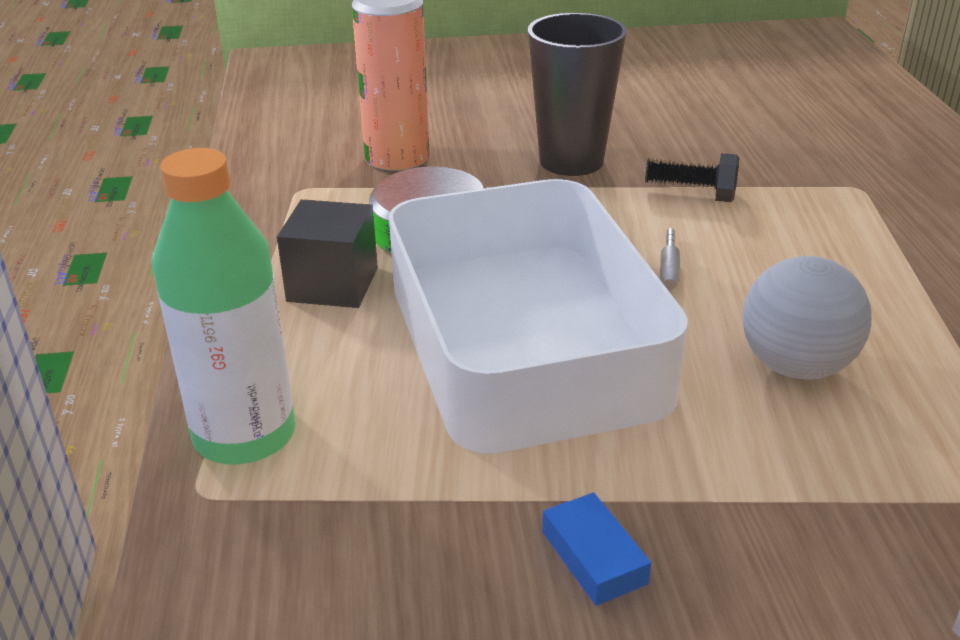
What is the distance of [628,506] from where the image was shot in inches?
20.94

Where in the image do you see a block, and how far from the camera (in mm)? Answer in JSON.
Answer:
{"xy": [596, 548], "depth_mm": 489}

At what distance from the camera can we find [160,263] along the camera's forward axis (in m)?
0.500

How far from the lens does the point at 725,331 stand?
0.653 meters

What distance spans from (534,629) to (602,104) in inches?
17.67

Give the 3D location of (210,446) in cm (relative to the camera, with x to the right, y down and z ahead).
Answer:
(-14.3, 6.7, 55.5)

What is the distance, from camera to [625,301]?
656mm

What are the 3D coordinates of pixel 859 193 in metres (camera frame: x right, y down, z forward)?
(0.290, -0.097, 0.798)

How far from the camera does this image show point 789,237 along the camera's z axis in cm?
74.6

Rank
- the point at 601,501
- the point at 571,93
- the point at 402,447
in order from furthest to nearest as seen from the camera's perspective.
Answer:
the point at 571,93, the point at 402,447, the point at 601,501

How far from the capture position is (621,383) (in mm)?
561

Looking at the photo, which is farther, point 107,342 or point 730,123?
point 107,342

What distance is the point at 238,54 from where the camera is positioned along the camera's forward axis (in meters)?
1.053

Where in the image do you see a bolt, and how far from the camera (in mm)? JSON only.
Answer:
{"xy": [699, 175], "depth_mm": 783}

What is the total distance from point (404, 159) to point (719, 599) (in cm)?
46.2

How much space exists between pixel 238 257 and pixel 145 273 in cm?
163.4

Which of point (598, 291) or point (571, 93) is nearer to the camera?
point (598, 291)

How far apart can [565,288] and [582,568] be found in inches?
9.76

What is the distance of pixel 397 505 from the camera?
21.04 inches
